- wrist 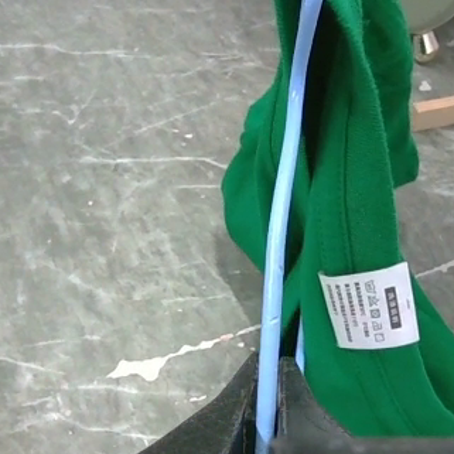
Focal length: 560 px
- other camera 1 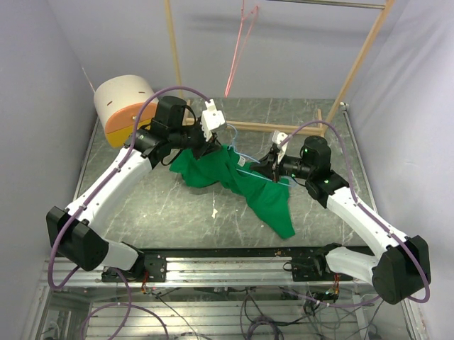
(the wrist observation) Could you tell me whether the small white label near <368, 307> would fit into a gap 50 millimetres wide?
yep
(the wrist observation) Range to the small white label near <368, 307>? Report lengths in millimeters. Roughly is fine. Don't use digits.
one hundred ninety-five millimetres
